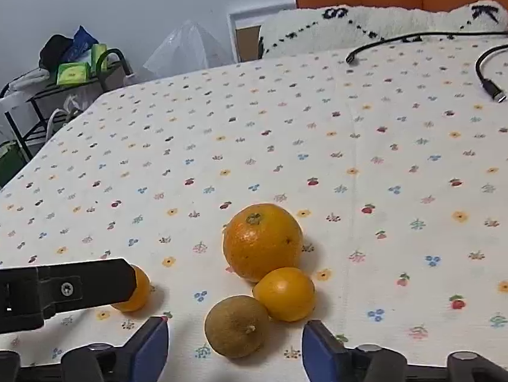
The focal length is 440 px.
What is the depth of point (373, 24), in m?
0.695
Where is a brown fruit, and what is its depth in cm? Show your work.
Position in the image: (237, 327)
Edge pixels: (208, 343), (267, 311)
Apparent span = √((267 − 208)² + (343 − 311)²) = 67 px
Actual span ≈ 2.8 cm
Distance from the camera = focal length × actual span ÷ apparent span = 440 × 2.8 ÷ 67 = 18.4 cm
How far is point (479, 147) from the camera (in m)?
0.254
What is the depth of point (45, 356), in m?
0.218
